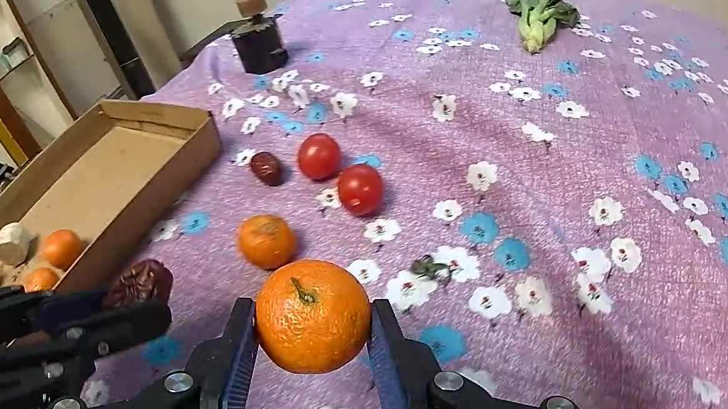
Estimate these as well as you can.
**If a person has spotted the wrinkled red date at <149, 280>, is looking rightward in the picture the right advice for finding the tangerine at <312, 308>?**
yes

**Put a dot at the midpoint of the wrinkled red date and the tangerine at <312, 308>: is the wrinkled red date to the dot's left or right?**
left

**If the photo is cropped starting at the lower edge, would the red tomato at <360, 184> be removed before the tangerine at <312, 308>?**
no

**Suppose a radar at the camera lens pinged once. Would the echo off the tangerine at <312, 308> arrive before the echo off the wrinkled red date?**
yes

